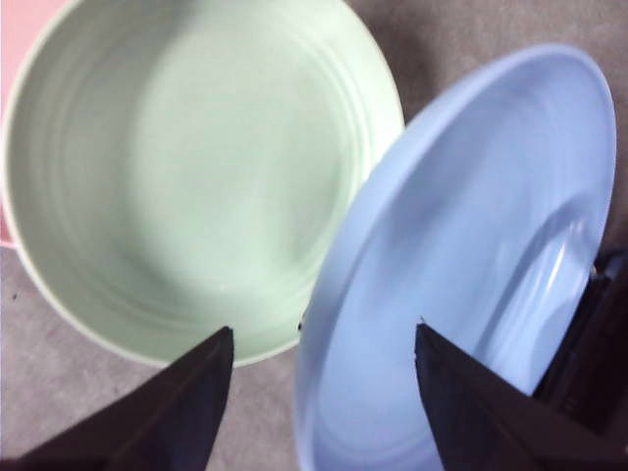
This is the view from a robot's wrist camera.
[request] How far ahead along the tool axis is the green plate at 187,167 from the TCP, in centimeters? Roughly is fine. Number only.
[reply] 12
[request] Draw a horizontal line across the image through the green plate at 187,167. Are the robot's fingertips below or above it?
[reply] below
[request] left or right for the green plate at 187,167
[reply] left
